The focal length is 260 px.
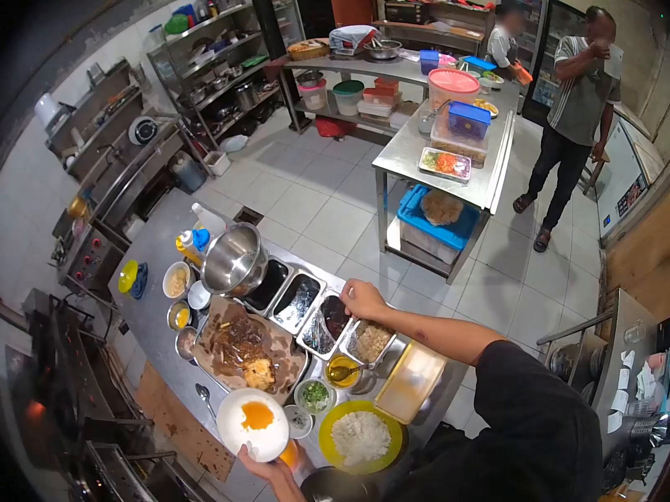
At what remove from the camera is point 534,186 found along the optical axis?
4.534 feet

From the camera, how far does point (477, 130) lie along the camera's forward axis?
2.853 feet

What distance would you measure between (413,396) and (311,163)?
6.323 ft

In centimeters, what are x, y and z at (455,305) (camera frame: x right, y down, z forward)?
(71.3, 32.3, 139.1)

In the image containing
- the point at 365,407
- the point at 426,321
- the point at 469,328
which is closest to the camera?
the point at 469,328

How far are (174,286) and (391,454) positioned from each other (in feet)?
2.958

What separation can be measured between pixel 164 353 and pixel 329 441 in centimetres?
66.5

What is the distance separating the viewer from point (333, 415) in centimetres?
58.1

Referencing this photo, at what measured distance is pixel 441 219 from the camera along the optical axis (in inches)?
46.80

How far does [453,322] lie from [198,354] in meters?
0.719

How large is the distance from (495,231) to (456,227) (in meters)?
0.523

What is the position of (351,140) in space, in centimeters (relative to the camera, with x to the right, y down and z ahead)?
(13.8, -97.6, 212.4)

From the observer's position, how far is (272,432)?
1.466 ft

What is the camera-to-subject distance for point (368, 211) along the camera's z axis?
5.822ft

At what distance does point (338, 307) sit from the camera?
736 millimetres

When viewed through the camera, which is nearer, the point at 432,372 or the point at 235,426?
the point at 235,426

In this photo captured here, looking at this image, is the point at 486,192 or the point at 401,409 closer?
the point at 401,409

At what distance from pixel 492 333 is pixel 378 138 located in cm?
209.8

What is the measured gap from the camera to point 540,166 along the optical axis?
1.221 m

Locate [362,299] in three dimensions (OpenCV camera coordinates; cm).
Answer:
(6.0, 10.5, 55.4)

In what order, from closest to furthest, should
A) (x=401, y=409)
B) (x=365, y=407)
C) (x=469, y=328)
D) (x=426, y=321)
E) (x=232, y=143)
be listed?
1. (x=469, y=328)
2. (x=426, y=321)
3. (x=401, y=409)
4. (x=365, y=407)
5. (x=232, y=143)

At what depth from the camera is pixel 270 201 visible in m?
1.964

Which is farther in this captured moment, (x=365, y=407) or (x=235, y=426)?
(x=365, y=407)
